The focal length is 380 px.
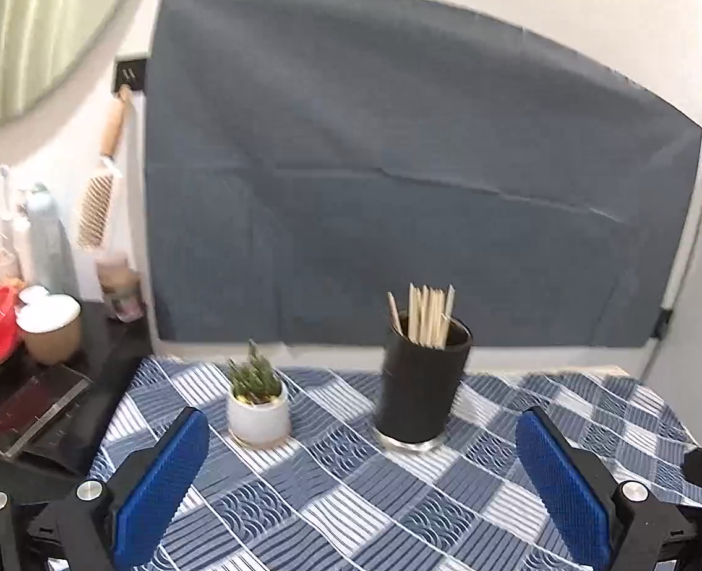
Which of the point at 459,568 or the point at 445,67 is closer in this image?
the point at 459,568

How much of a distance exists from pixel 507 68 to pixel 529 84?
0.160 feet

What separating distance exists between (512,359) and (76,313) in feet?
2.631

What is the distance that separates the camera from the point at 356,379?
60.8 centimetres

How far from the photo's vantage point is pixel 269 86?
498 millimetres

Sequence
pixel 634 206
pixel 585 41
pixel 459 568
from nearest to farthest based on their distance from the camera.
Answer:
1. pixel 459 568
2. pixel 585 41
3. pixel 634 206

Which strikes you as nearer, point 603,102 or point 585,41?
point 585,41

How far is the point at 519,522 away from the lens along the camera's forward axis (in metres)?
0.359

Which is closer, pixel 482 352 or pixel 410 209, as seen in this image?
pixel 410 209

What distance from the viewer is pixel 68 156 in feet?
1.563

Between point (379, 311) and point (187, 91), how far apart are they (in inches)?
19.09

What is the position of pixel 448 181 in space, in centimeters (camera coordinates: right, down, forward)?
(15.6, -16.8, 58.5)

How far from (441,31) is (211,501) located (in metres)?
0.711

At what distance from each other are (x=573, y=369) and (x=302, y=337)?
555 millimetres

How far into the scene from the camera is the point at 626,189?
624 mm

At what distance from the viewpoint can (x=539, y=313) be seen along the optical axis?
71.2cm

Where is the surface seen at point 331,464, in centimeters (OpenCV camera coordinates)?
(-2.5, 22.0, 43.4)

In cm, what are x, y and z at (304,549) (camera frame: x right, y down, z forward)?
(-4.9, 26.5, 31.7)

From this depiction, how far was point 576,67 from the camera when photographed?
51.9 centimetres

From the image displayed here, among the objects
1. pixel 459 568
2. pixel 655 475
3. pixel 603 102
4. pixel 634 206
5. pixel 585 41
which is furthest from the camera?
pixel 634 206

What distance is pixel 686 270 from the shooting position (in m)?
0.734

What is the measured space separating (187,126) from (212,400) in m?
0.410

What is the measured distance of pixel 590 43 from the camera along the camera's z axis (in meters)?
0.501
